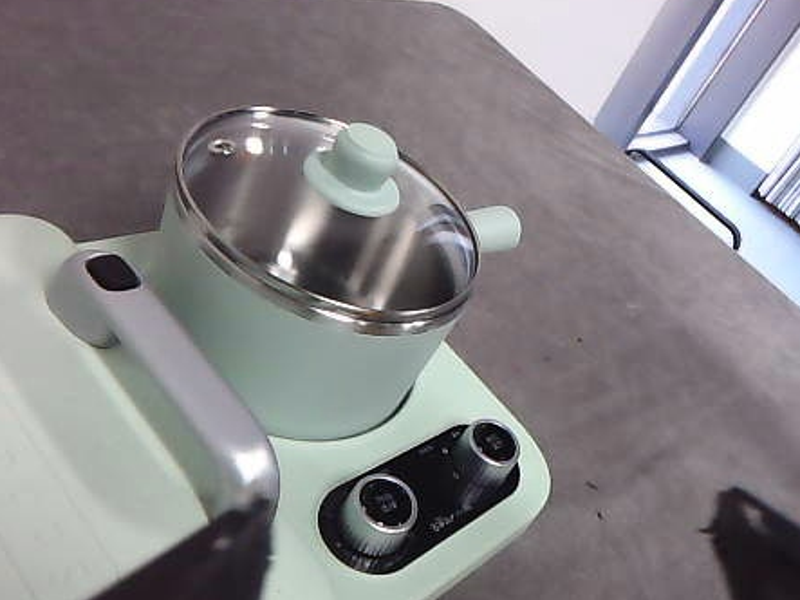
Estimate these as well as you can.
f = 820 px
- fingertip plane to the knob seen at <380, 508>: 22.3 cm
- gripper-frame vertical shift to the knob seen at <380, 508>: down 14.6 cm
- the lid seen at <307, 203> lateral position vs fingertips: left 9.1 cm
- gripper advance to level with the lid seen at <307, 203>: 28.2 cm
